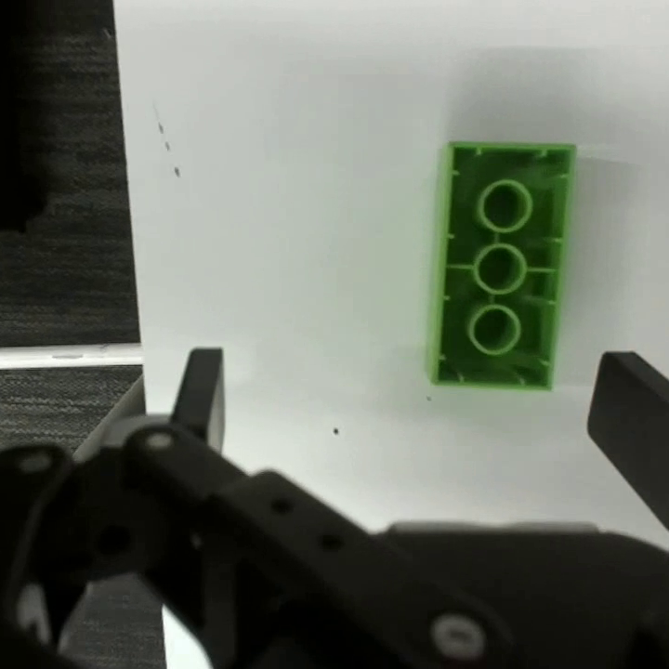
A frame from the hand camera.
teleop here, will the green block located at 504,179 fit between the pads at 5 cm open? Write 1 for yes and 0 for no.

1

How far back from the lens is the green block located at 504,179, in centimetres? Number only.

17.4

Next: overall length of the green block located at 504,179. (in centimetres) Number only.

6.4

